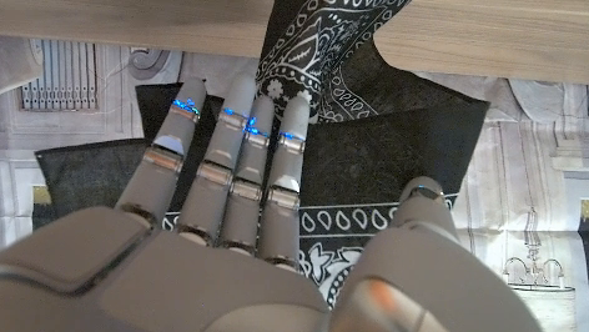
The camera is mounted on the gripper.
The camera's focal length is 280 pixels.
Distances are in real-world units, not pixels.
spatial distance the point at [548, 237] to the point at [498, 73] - 234 mm.
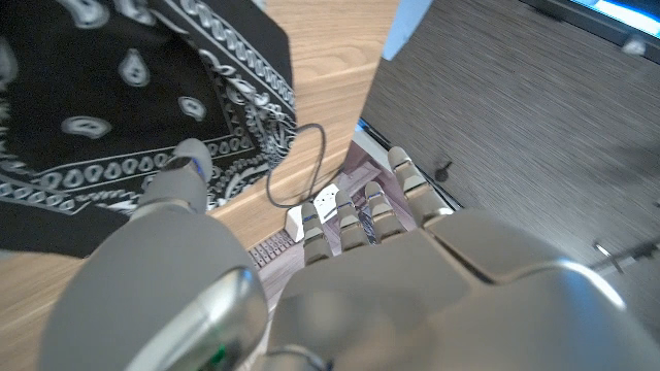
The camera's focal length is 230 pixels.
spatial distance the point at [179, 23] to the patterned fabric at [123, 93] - 66 mm.
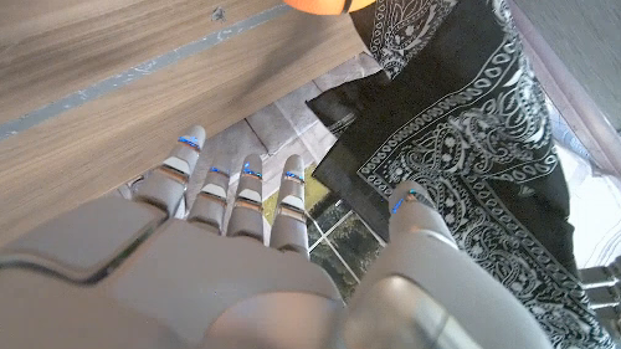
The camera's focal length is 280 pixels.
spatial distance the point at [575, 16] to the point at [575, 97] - 890 mm.
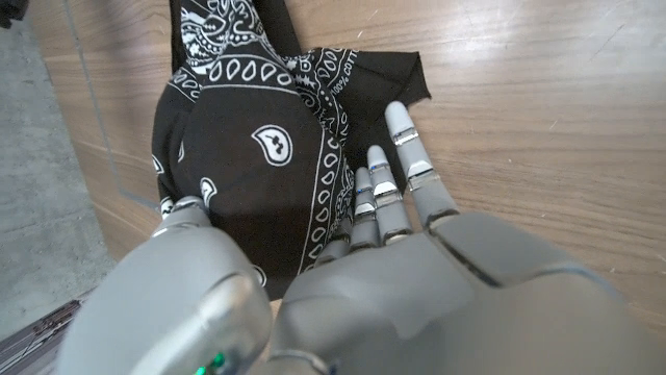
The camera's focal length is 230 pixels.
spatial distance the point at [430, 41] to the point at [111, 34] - 508 mm.
